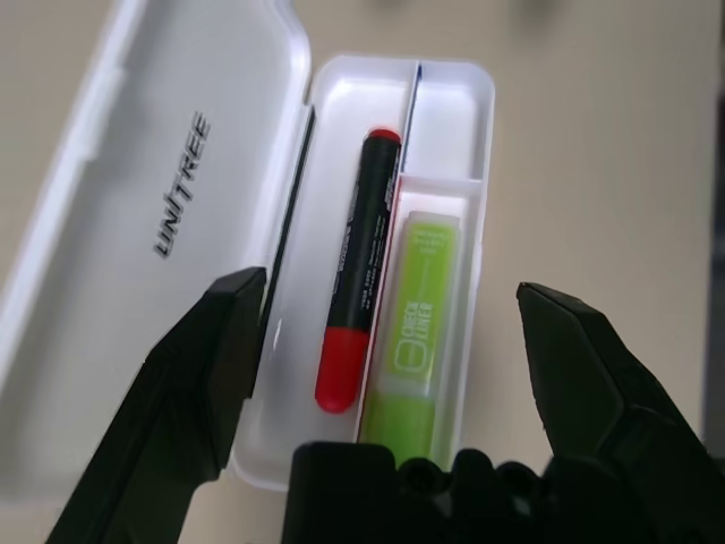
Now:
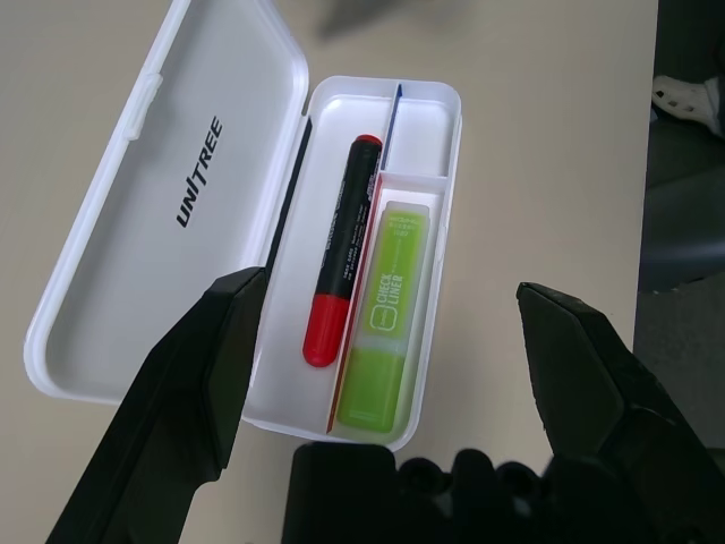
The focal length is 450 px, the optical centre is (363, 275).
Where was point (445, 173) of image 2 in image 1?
[478, 176]
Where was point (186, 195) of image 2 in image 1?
[165, 217]
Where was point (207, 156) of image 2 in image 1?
[190, 165]
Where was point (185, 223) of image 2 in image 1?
[165, 253]
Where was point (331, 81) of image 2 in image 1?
[338, 61]
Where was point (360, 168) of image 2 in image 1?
[376, 170]
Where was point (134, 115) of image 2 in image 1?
[89, 123]
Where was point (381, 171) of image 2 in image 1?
[401, 174]
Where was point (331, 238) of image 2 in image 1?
[344, 257]
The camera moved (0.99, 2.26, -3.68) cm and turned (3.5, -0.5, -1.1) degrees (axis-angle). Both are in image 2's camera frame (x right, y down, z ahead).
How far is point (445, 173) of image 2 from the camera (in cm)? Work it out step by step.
Match in image 1: (478, 176)
Lens distortion: small
With the camera's turn undone = (478, 176) rotated by (-3.5, 0.5, 1.1) degrees = (482, 207)
Disparity in x = 482 - 445 = 37 px
Pixels from centre = 482 - 363 = 119 px
Depth = (focal length * move right - pixels from centre * move ahead) / disparity = (450 * 0.99 - 119 * (-3.68)) / 37 = (445.5 - (-437.92)) / 37 = 883.42 / 37 = 23.9 cm
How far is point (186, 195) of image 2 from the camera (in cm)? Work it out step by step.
Match in image 1: (165, 217)
Lens distortion: small
With the camera's turn undone = (165, 217) rotated by (-3.5, 0.5, 1.1) degrees = (172, 241)
Disparity in y = 241 - 195 = 46 px
Pixels from centre = 241 - 275 = -34 px
Depth = (focal length * move down - pixels from centre * move ahead) / disparity = (450 * 2.26 - (-34) * (-3.68)) / 46 = (1017 - 125.12) / 46 = 891.88 / 46 = 19.4 cm
